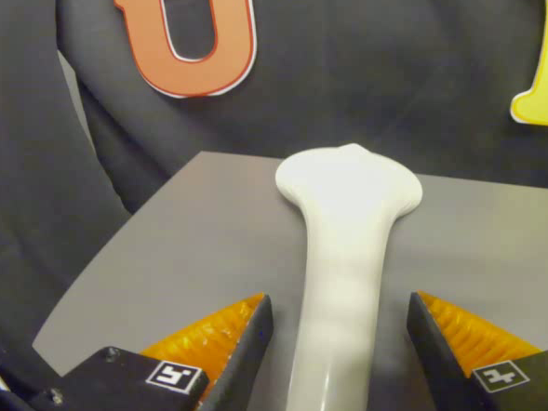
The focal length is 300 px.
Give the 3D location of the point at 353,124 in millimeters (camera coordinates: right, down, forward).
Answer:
(99, -120, 363)

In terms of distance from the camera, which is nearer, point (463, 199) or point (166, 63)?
point (463, 199)

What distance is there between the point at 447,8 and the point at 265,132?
12.07 inches

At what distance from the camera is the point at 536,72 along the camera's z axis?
21.1 centimetres

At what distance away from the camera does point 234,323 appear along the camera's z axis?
11.4 cm

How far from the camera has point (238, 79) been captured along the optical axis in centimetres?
37.2

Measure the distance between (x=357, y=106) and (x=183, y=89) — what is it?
0.263 metres

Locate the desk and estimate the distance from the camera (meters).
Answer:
(532, 261), 0.123 meters

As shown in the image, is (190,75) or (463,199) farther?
(190,75)

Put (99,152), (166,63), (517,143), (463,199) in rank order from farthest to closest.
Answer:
(99,152) → (166,63) → (517,143) → (463,199)

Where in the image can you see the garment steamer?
(341,289)

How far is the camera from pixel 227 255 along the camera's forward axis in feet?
0.578

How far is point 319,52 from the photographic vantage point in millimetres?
310

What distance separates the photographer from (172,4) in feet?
1.048

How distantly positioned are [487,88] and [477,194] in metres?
0.202

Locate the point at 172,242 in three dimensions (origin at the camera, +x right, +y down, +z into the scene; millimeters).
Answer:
(-68, 28, 189)

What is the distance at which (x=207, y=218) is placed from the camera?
202mm

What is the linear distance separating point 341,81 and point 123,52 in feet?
1.251

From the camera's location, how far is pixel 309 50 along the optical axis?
1.025 ft
